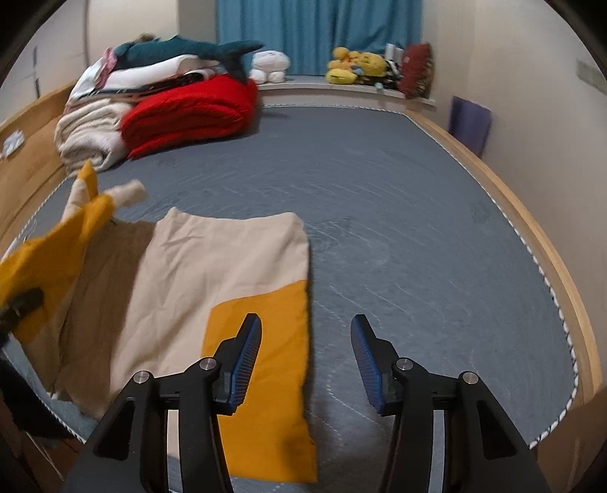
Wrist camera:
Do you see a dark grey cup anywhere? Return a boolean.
False

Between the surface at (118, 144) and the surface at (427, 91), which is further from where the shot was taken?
That's the surface at (427, 91).

